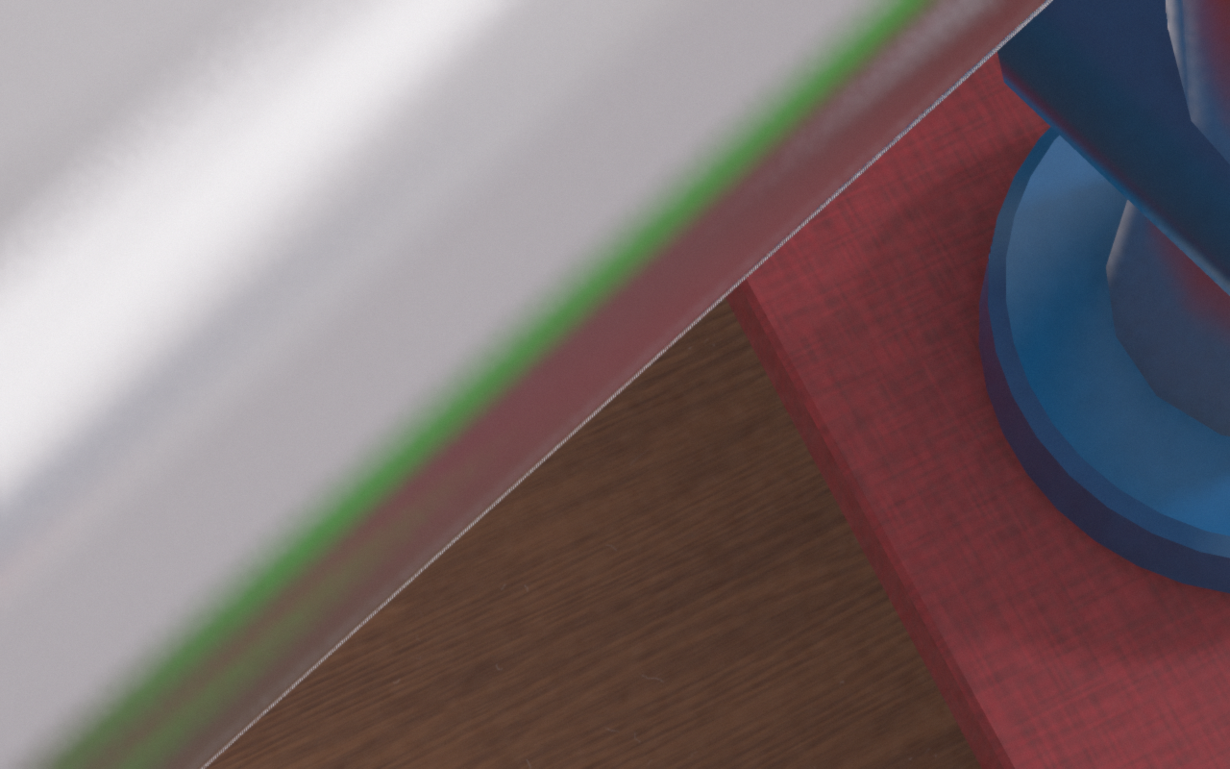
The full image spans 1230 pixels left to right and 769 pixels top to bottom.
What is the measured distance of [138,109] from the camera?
0.247 metres

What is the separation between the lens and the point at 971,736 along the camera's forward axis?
0.775 metres

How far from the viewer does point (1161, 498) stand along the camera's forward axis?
2.422 ft

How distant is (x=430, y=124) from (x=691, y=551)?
1.233 m

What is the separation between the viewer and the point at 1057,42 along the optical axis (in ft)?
2.070

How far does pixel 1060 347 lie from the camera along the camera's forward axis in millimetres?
752

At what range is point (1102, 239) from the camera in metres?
0.761

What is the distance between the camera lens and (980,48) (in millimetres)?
280

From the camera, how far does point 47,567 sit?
24.9cm

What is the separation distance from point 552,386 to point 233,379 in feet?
0.105

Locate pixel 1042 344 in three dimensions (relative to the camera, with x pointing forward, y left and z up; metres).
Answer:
(0.752, -0.103, 0.010)

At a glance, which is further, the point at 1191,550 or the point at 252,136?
the point at 1191,550

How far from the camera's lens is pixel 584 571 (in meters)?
1.476

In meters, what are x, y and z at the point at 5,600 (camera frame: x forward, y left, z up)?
(0.249, 0.049, -0.017)

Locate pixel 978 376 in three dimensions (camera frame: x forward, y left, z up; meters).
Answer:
(0.787, -0.092, 0.002)

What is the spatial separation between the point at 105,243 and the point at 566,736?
1.215m

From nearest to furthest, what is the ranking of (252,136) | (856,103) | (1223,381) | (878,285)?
1. (252,136)
2. (856,103)
3. (1223,381)
4. (878,285)

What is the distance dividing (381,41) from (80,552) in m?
0.047

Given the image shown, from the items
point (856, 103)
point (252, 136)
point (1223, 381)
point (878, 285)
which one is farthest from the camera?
point (878, 285)

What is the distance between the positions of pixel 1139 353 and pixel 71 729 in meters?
0.516

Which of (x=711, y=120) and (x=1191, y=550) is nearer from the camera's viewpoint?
(x=711, y=120)

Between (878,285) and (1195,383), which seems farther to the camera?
(878,285)

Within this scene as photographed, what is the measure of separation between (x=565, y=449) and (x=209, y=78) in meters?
1.252
